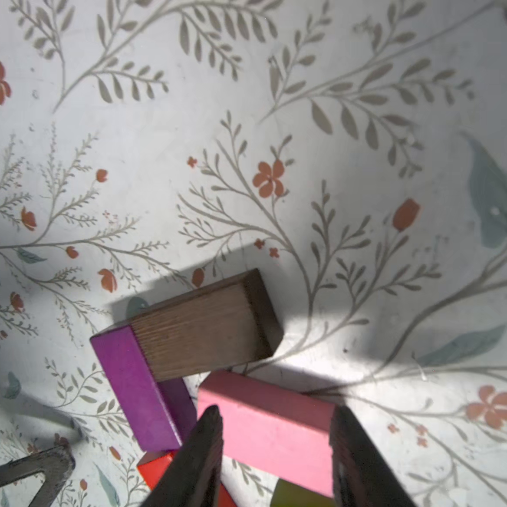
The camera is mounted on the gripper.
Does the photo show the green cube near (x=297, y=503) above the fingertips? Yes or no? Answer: No
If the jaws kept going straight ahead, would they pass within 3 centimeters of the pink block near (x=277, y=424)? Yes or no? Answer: Yes
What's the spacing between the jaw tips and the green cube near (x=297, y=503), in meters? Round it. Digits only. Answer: 0.05
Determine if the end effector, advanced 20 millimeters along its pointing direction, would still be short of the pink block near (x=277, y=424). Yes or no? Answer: No
